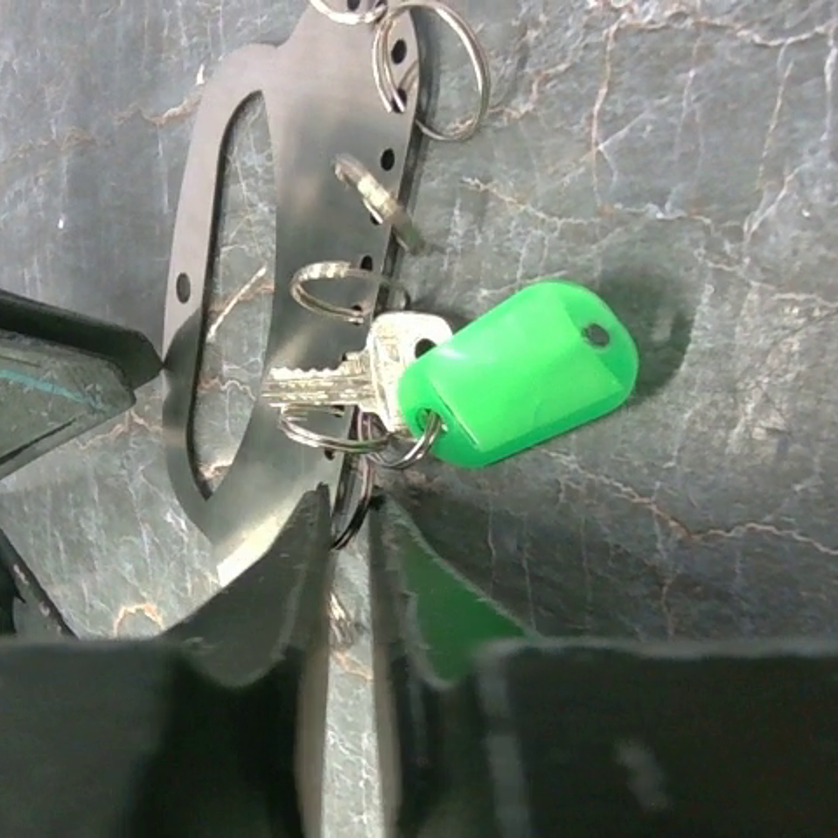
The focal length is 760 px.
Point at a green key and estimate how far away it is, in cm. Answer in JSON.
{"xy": [529, 374], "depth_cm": 10.9}
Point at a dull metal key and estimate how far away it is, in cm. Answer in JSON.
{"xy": [360, 383], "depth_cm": 14.8}
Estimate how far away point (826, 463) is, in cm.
9.3
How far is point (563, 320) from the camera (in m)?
0.10
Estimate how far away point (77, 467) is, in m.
0.28
